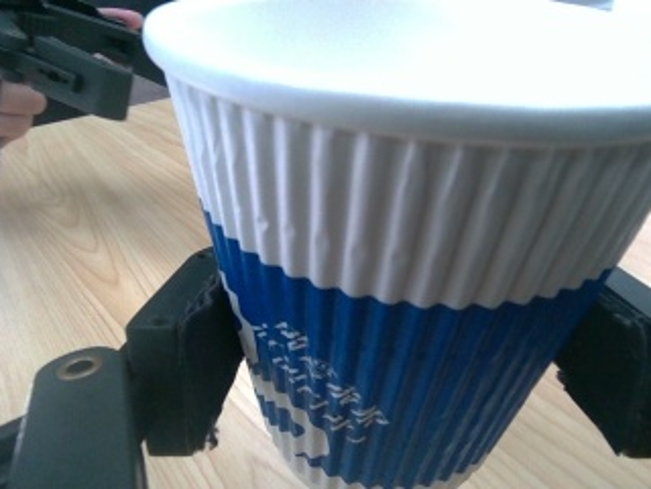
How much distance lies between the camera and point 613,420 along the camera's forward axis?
0.07 metres

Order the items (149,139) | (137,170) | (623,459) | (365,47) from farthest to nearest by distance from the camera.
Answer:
(149,139), (137,170), (623,459), (365,47)

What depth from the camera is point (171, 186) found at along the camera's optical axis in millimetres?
358

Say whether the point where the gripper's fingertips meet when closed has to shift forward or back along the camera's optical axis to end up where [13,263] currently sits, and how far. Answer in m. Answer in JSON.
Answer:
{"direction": "forward", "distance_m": 0.170}

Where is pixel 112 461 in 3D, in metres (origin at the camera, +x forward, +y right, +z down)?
(0.045, -0.021, 0.022)

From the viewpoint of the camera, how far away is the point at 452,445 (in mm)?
68

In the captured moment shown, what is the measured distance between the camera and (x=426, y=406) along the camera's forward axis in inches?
2.35

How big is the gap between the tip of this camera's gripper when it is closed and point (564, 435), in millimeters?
127

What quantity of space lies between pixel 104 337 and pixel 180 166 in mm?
193

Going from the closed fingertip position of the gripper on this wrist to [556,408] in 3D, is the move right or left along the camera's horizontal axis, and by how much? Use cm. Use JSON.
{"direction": "right", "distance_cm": 8.5}

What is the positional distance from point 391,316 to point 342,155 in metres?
0.02

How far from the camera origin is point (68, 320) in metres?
0.24

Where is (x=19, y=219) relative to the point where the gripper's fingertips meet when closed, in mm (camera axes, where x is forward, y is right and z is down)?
(213, -232, -24)

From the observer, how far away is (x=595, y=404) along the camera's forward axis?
72 millimetres

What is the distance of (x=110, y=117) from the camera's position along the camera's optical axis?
206 millimetres

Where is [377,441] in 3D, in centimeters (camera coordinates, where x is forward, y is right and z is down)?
(6.6, 0.8, 3.0)

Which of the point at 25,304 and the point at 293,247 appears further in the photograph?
the point at 25,304

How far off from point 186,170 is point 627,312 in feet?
1.18

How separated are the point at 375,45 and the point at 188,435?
7.6 cm

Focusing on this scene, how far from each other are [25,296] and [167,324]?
0.814 ft

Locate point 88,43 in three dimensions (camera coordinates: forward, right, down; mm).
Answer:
(263, -137, -116)

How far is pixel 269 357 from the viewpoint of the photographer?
64 mm

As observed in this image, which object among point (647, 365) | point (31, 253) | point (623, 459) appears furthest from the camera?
point (31, 253)

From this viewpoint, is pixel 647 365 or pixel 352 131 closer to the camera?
pixel 352 131

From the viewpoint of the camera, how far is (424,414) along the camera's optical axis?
61 mm

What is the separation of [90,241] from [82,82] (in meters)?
0.13

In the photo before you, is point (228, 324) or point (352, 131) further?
point (228, 324)
